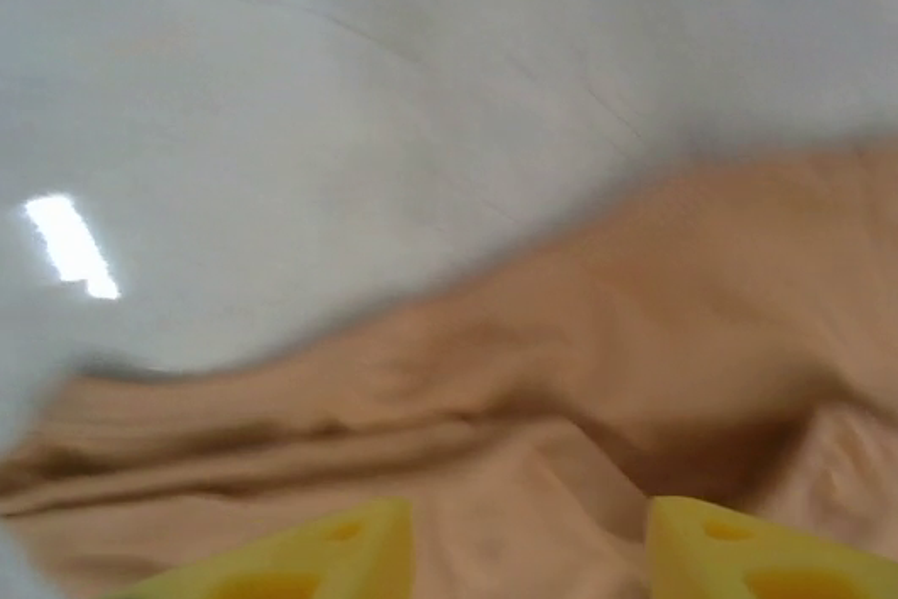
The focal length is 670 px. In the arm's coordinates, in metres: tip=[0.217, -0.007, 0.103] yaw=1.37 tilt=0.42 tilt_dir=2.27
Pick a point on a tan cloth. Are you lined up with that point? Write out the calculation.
Tan cloth: at (817, 342)
Going straight down, the gripper lands at: (438, 374)
Error right in the picture ≈ 0.116 m
Error up in the picture ≈ 0.002 m
Picture right, in the arm's axes = (cos(yaw), sin(yaw)) = (cos(1.37), sin(1.37)) = (0.199, 0.980)
Picture up, in the arm's axes = (-sin(yaw), cos(yaw)) = (-0.980, 0.199)
Move = error right × picture right + error up × picture up = 0.116 × (0.199, 0.980) + 0.002 × (-0.980, 0.199) = (0.021, 0.114) m
Goal = tip + move = (0.217, -0.007) + (0.021, 0.114) = (0.238, 0.107) m
Distance to move = √(0.021² + 0.114²) = 0.116 m
Lined up (within 0.02 m)? 0.116 ≥ 0.02, so no
